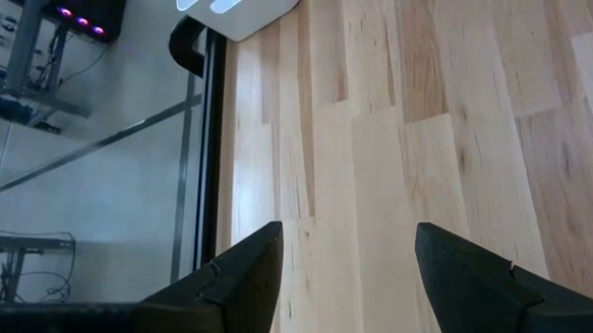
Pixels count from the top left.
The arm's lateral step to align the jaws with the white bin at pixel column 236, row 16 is 4.7 inches to the left.
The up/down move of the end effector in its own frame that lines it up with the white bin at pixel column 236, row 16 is 4.4 inches up.
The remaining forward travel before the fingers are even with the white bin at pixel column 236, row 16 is 13.5 inches.
